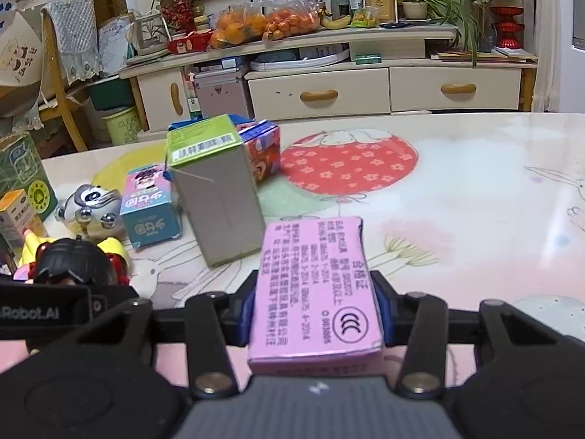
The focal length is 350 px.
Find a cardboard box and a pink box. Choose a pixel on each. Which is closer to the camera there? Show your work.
Cardboard box: at (208, 162), depth ≈ 19.5 cm
Pink box: at (316, 322), depth ≈ 9.3 cm
Comparison: 9.3 < 19.5
Closer: pink box
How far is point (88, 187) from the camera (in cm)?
25.6
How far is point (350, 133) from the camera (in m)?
0.382
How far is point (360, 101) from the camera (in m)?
1.217
